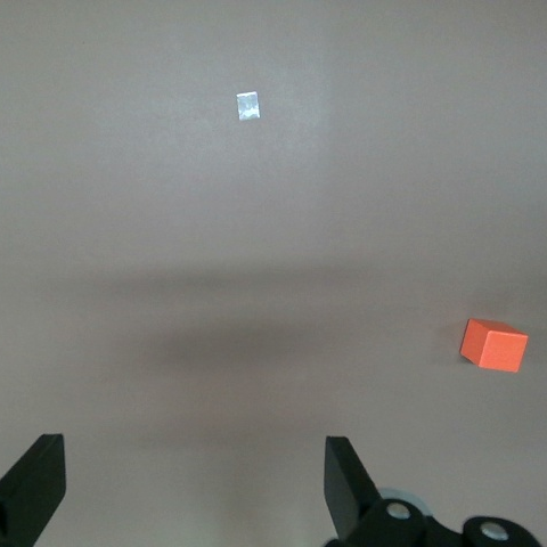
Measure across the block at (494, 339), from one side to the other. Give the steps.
True span ≈ 6.2 cm
Edge pixels: (487, 368), (500, 321)
Apparent span = √((500 - 487)² + (368 - 321)²) = 49 px
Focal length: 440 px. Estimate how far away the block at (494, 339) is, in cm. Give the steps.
Distance from the camera = focal length × true span / apparent span = 440 × 6.2 / 49 = 55.7 cm
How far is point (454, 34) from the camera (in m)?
0.501
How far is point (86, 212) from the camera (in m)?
0.548
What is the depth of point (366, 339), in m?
0.579
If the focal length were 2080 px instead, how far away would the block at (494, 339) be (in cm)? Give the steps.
Distance from the camera = focal length × true span / apparent span = 2080 × 6.2 / 49 = 263.2 cm
